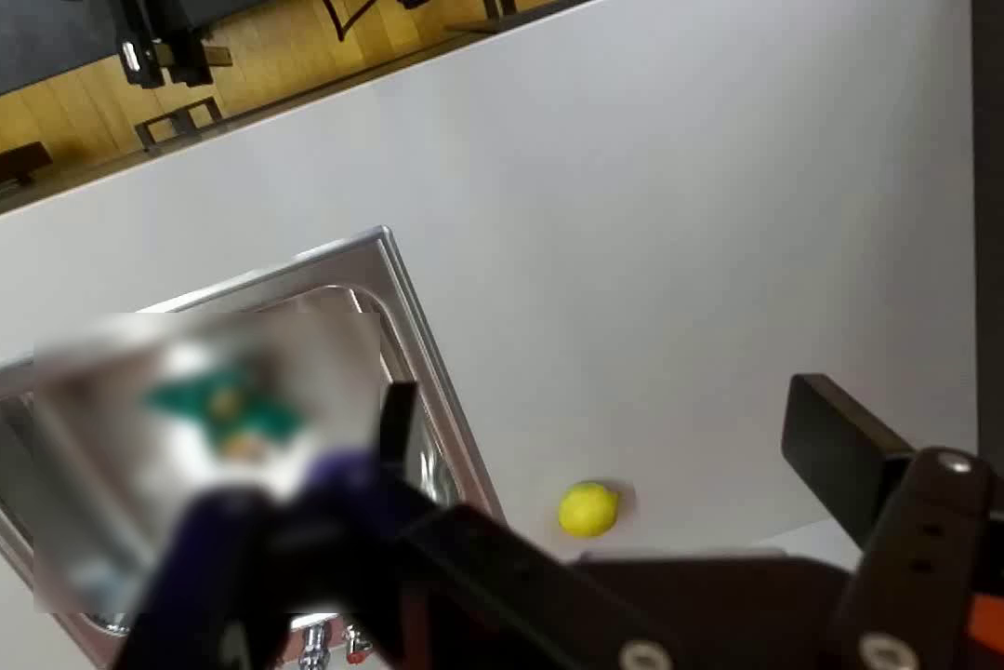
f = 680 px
In the real world, how wide is the yellow lemon-like ball, in metres?
=> 0.059 m.
how far away is the yellow lemon-like ball from the camera in this shot
Measure in metres.
=> 0.689 m.
